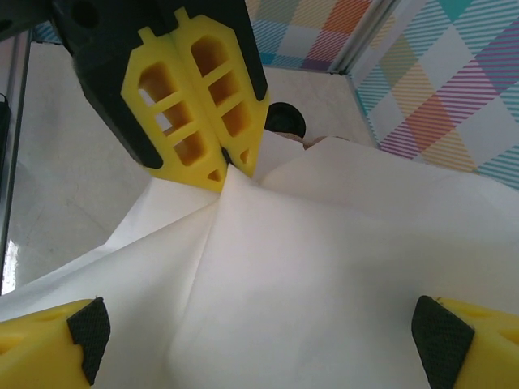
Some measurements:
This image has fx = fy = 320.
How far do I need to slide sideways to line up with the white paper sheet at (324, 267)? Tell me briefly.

0.023 m to the right.

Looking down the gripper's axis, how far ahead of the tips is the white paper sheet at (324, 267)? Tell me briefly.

0.022 m ahead.

